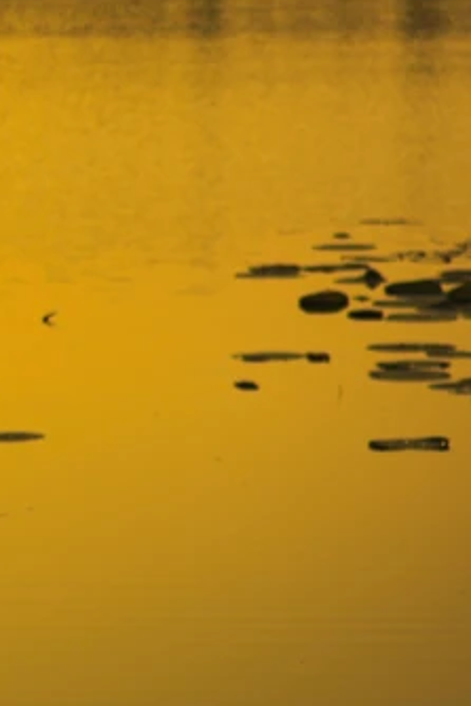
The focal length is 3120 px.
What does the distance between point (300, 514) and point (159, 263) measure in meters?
11.7

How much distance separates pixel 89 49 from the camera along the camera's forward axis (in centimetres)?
6547

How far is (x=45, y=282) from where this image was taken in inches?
962

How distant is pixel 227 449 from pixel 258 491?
1219 millimetres

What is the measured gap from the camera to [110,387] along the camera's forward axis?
59.9 ft

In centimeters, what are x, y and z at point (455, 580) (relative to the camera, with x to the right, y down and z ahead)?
(91, 94, 1297)

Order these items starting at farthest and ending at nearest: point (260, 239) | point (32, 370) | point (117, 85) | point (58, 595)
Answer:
1. point (117, 85)
2. point (260, 239)
3. point (32, 370)
4. point (58, 595)

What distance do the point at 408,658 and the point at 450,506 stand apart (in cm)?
299

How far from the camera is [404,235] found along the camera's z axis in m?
27.8

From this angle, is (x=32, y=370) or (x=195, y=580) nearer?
(x=195, y=580)

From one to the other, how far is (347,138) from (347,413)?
78.1 feet

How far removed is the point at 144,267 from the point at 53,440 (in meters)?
9.22

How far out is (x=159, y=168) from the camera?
35910 mm

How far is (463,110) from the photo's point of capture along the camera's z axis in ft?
151

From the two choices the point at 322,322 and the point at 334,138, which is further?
the point at 334,138

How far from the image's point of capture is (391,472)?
50.2 ft

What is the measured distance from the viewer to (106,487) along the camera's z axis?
1503 cm

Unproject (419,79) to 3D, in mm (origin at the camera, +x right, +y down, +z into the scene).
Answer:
(3191, -4749, 54240)

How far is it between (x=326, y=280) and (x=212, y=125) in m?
19.0

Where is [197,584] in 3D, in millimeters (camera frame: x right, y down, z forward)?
(-157, 952, 12830)

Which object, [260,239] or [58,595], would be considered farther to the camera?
[260,239]

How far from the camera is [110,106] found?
47.3 meters

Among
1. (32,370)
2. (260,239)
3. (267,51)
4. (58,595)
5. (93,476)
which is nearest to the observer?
(58,595)
